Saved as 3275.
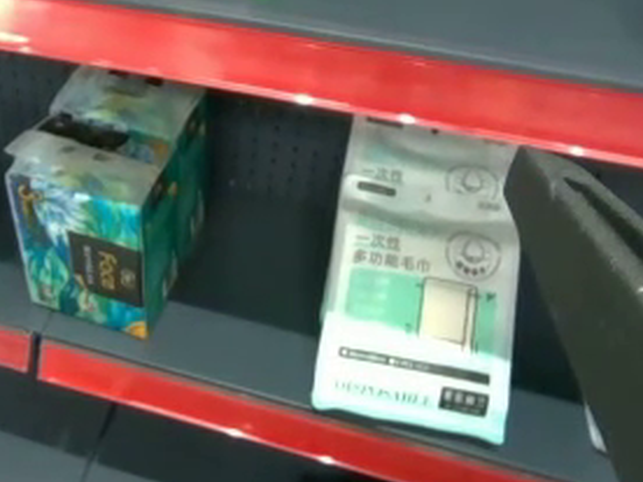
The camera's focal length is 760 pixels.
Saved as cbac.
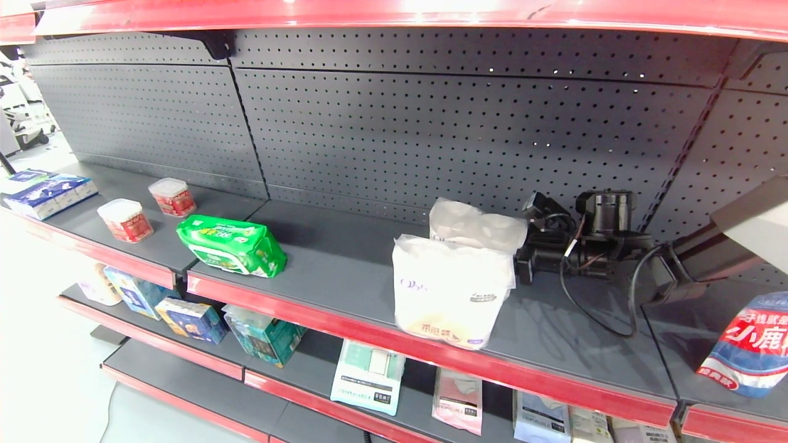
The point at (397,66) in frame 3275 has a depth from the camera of 463 mm.
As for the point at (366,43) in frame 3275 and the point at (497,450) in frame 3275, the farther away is the point at (497,450) in frame 3275.
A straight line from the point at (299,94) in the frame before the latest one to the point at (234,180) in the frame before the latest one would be 447 mm long.
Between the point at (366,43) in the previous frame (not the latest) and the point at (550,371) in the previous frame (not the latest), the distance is 487 mm.
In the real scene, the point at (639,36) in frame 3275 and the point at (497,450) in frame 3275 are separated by 393 mm, point to point.
